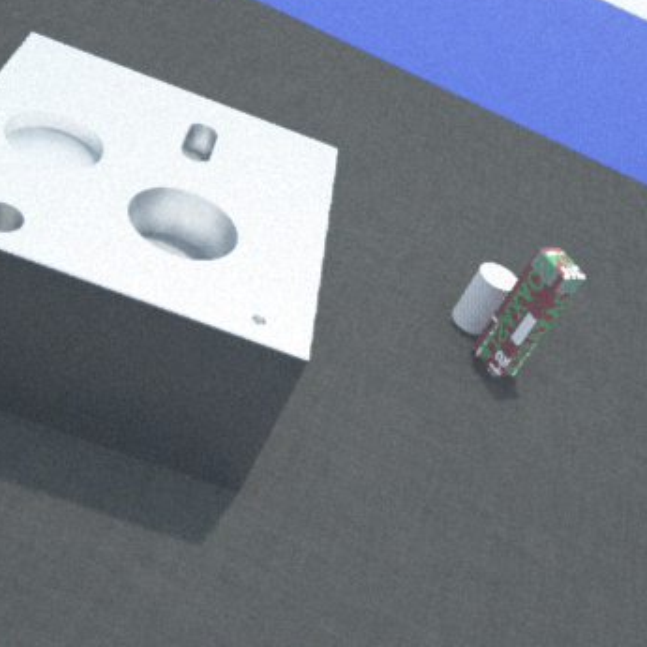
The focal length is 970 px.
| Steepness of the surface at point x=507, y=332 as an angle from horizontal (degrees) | 90 deg |
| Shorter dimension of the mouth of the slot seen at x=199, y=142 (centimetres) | 1.1 centimeters |
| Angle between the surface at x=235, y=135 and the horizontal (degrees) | 0 deg |
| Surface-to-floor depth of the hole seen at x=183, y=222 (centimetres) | 1.8 centimeters |
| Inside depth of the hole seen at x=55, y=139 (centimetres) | 0.6 centimeters |
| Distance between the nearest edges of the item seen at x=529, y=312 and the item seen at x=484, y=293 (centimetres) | 0.7 centimeters |
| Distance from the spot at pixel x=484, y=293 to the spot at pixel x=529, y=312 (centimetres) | 2.8 centimeters |
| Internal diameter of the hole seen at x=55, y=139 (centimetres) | 3.2 centimeters |
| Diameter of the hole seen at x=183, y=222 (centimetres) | 3.6 centimeters |
